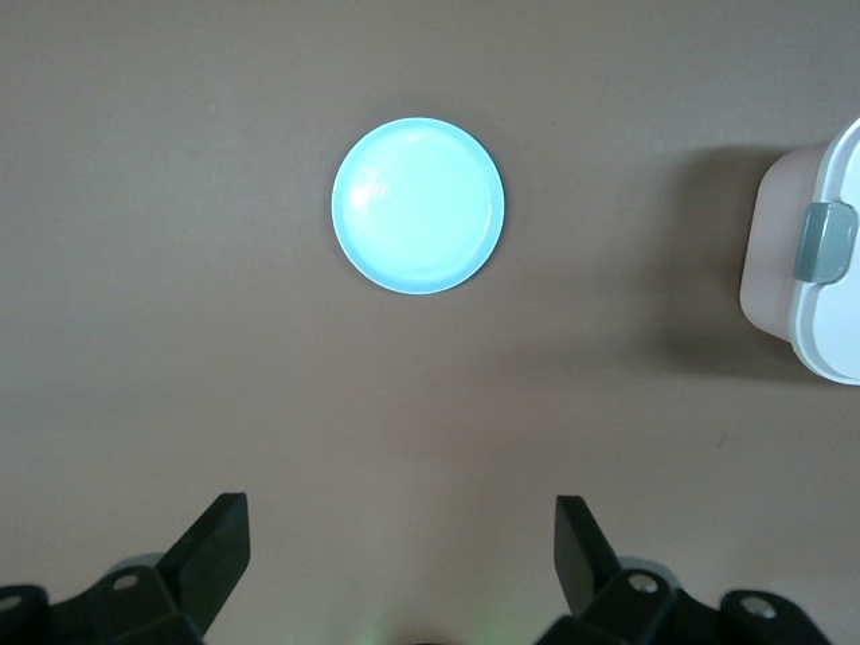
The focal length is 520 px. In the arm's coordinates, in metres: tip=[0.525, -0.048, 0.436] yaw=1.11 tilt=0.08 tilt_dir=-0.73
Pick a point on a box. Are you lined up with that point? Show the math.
Box: at (819, 269)
Where the gripper would land: (433, 320)
Error right in the picture ≈ 0.324 m
Error up in the picture ≈ 0.061 m
Picture right, in the arm's axes = (cos(yaw), sin(yaw)) = (cos(1.11), sin(1.11)) = (0.445, 0.896)
Picture up, in the arm's axes = (-sin(yaw), cos(yaw)) = (-0.896, 0.445)
Move = error right × picture right + error up × picture up = 0.324 × (0.445, 0.896) + 0.061 × (-0.896, 0.445) = (0.090, 0.317) m
Target = tip + move = (0.525, -0.048) + (0.090, 0.317) = (0.615, 0.269) m
Distance to move = √(0.090² + 0.317²) = 0.330 m
Lined up (within 0.02 m)? 0.330 ≥ 0.02, so no
